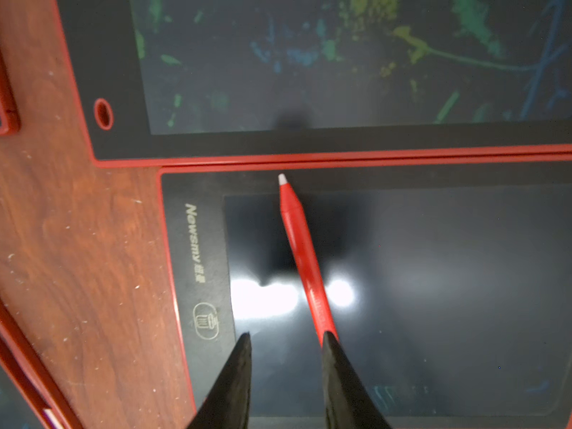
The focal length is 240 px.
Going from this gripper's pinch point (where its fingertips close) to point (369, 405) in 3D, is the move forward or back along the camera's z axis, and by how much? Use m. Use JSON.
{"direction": "back", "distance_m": 0.033}

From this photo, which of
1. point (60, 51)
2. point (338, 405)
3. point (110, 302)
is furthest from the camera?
point (110, 302)

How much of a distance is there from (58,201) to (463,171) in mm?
176

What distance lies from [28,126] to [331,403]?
5.96 inches

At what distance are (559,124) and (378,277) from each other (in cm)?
9.1

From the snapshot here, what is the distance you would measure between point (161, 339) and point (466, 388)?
0.17m

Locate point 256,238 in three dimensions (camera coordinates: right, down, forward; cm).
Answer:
(-1.3, 1.0, 10.9)

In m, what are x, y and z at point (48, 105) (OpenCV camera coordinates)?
(-0.095, -0.041, 0.098)

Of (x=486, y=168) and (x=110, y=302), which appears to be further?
(x=110, y=302)

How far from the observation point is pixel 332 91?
0.09 m

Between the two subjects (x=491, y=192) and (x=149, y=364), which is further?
(x=149, y=364)

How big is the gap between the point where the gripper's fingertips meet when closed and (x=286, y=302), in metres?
0.02

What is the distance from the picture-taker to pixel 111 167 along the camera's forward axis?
10.2 cm

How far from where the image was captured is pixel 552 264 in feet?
0.35

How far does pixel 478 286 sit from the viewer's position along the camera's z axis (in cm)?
11.2

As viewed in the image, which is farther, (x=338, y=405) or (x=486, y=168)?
(x=486, y=168)

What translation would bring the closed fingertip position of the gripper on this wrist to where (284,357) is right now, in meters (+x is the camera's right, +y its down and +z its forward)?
(-0.004, 0.020, 0.031)

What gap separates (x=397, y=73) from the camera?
90 mm

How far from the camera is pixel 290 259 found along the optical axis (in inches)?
4.39

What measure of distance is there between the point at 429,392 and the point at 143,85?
7.67 inches

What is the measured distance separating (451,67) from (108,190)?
0.483 ft

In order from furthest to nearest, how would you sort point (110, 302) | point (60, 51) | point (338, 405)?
point (110, 302)
point (60, 51)
point (338, 405)

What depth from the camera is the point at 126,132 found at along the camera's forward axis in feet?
0.32

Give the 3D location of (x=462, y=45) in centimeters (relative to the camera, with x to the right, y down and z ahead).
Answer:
(6.5, -5.8, 8.6)

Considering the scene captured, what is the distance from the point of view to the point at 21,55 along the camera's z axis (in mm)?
93

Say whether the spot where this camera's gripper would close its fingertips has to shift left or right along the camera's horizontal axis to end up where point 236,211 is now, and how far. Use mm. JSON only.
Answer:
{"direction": "left", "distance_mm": 25}

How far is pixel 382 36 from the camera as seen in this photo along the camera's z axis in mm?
86
